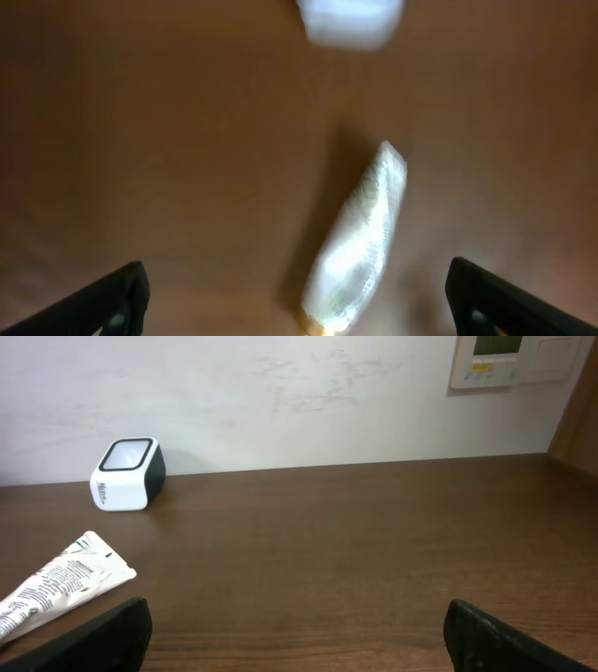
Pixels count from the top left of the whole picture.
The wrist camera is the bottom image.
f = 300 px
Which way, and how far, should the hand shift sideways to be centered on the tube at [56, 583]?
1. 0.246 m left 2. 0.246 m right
1
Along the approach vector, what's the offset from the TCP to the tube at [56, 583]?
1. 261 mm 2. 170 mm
2
